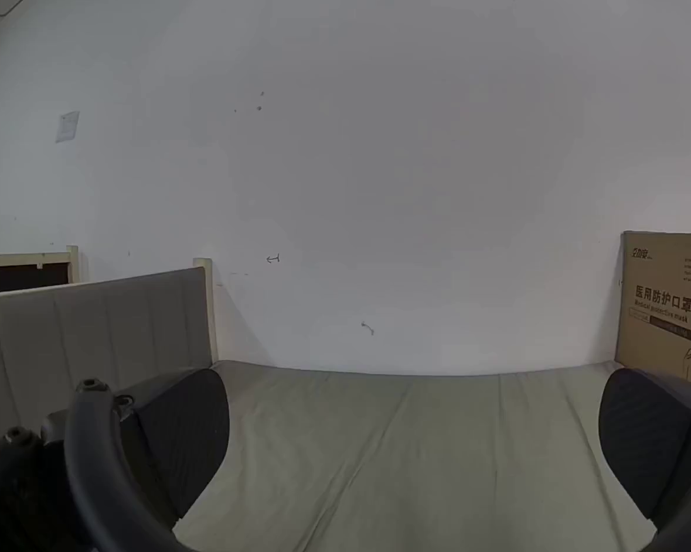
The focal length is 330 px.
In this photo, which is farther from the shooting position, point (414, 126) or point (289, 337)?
point (289, 337)

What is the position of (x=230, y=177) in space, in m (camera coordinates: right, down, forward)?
(-0.437, -0.343, 1.159)

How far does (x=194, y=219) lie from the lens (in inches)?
47.55

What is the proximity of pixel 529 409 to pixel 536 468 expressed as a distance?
0.266 meters

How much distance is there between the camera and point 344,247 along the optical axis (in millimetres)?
1111

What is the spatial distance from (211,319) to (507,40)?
1.516m

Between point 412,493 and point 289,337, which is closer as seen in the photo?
point 412,493

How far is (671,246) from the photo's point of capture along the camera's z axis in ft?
2.114

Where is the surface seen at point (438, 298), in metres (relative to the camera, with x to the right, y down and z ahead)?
(0.304, 0.079, 1.073)

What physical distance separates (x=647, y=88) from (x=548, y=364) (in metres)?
1.177

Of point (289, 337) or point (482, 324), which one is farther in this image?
point (289, 337)

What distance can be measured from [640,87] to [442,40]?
0.834 metres

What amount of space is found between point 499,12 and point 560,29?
253mm

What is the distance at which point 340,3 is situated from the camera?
0.991 m

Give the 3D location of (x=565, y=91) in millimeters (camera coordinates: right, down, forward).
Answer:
(772, -648, 869)

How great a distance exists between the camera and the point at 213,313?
4.032 feet

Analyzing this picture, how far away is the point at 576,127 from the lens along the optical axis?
885 mm

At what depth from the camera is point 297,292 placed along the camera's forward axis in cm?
116.5

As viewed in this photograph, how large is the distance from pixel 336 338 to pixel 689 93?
178.4 centimetres

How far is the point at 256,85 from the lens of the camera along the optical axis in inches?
43.09

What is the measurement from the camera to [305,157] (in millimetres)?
1096
